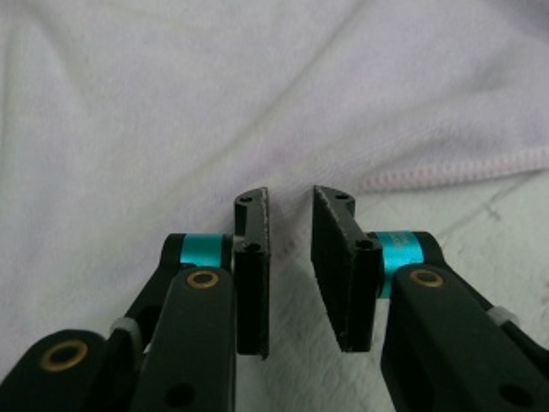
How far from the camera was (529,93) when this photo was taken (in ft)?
0.450

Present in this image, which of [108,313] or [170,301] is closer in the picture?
[170,301]

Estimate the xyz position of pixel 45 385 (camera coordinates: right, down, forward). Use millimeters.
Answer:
(-31, 24, 48)

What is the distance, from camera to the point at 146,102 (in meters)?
0.144

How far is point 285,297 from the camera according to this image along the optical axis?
0.093 metres

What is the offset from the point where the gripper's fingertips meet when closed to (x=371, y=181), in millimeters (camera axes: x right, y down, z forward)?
(29, -14, 10)

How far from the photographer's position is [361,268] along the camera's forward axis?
7.5 centimetres

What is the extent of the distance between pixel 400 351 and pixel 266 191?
0.052 metres

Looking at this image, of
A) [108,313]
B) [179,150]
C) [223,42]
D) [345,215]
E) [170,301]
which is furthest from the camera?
[223,42]

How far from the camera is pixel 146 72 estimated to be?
15.0cm

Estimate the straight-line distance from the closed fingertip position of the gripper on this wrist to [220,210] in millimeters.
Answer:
22

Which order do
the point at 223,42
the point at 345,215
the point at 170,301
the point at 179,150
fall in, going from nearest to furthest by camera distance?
1. the point at 170,301
2. the point at 345,215
3. the point at 179,150
4. the point at 223,42

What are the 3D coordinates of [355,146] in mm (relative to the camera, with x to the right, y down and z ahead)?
(28, -20, 129)

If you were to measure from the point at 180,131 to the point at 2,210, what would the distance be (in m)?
0.069

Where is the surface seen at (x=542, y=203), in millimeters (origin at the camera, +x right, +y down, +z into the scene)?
(82, -1, 118)

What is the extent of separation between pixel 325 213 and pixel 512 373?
0.159ft

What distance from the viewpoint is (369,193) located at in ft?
0.393

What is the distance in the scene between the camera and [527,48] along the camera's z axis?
0.481 feet

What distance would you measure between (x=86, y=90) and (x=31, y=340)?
0.320 ft

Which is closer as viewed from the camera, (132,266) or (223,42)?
(132,266)

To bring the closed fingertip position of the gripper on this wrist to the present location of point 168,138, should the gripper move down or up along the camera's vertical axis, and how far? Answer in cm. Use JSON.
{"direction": "up", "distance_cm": 3.1}

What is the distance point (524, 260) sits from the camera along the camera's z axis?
0.362 ft

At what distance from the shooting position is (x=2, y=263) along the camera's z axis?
0.116m

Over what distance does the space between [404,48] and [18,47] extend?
17.0cm

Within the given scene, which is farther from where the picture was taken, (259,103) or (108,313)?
(259,103)

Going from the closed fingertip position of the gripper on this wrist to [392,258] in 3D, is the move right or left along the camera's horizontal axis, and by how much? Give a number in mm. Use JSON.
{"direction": "right", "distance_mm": 22}

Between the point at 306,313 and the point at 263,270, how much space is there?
0.90 inches
